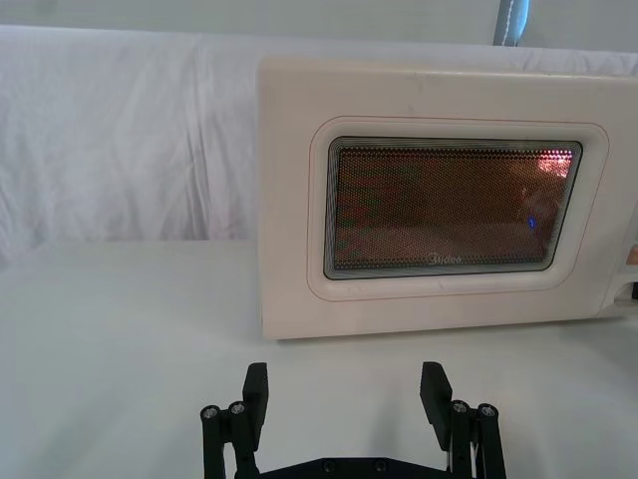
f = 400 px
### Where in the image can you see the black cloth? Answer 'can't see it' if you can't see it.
can't see it

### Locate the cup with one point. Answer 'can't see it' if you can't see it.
can't see it

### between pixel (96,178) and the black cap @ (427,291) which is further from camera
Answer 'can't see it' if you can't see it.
can't see it

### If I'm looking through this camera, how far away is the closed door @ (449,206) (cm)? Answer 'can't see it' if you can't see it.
35 cm

